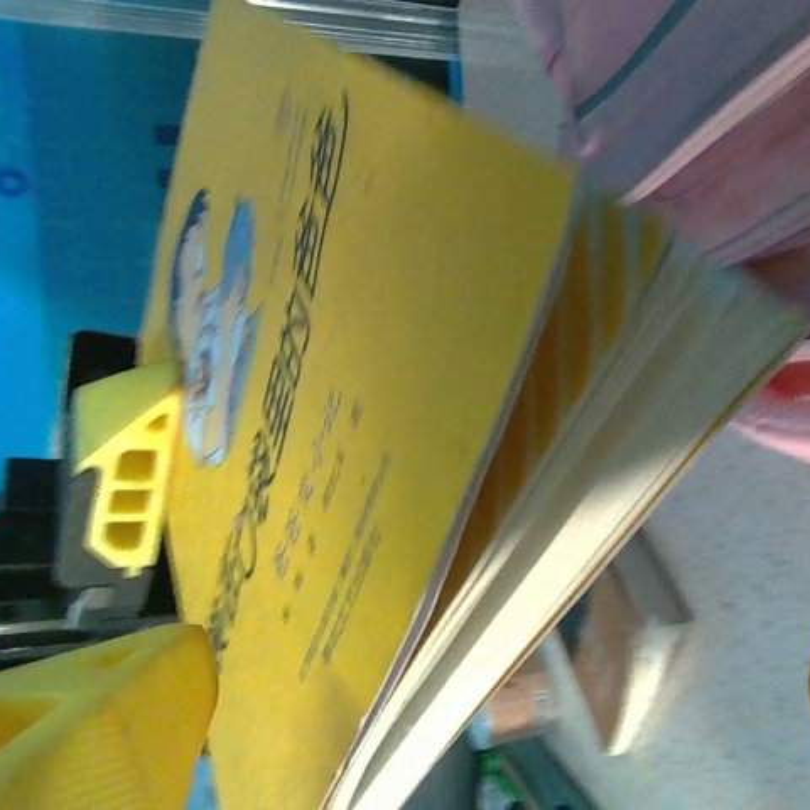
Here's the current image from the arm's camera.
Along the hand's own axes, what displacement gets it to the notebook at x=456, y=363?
0.3 in left, then 1.7 in up, then 0.2 in forward
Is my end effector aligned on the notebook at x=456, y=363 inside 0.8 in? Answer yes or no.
no
